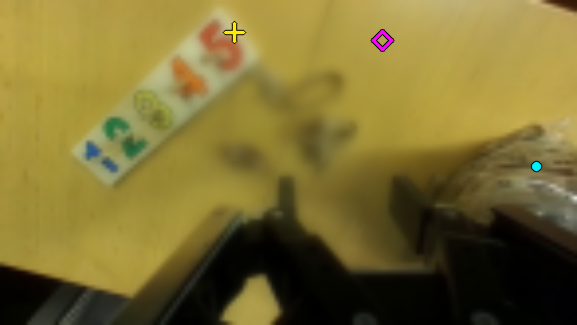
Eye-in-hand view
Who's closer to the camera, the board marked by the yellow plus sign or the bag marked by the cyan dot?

The bag

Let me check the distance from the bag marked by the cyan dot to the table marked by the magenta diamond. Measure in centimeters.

About 15.6 cm

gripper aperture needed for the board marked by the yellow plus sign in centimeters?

About 5.4 cm

